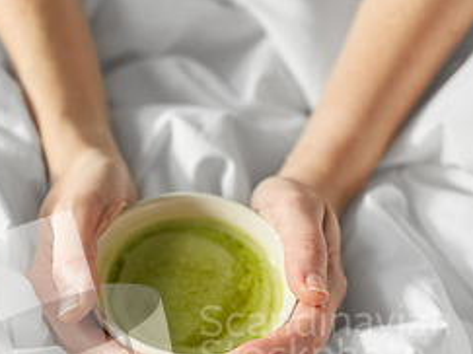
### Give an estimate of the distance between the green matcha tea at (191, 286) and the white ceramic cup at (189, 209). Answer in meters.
Measured point to point, the green matcha tea at (191, 286) and the white ceramic cup at (189, 209) are 0.049 m apart.

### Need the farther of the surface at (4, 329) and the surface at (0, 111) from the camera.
Of the surface at (4, 329) and the surface at (0, 111), the one farther from the camera is the surface at (0, 111).

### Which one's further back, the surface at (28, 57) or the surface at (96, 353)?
As for the surface at (28, 57) and the surface at (96, 353), the farther away is the surface at (28, 57).

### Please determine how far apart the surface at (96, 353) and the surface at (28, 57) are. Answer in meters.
The surface at (96, 353) and the surface at (28, 57) are 0.224 m apart.

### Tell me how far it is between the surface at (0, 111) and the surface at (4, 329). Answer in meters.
The straight-line distance between the surface at (0, 111) and the surface at (4, 329) is 0.164 m.

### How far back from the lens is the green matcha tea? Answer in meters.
The z-distance from the camera to the green matcha tea is 0.581 m.

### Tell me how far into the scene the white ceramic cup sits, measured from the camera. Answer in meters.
The depth of the white ceramic cup is 0.597 m.

